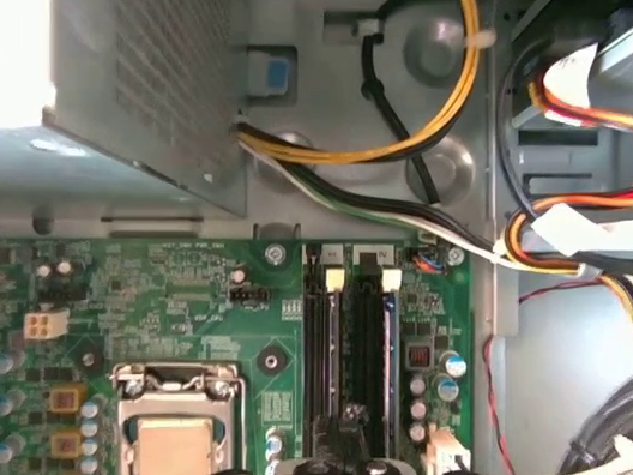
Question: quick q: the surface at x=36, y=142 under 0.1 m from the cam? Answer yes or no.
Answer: yes

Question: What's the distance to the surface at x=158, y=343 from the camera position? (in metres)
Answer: The depth is 0.191 m.

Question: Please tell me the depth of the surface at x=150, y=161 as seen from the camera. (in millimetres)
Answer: 87 mm, roughly.

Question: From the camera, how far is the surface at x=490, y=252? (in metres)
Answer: Somewhere near 0.181 m.

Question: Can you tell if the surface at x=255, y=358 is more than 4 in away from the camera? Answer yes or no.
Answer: yes

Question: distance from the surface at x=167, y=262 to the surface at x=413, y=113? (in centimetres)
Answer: They're about 12.0 cm apart.

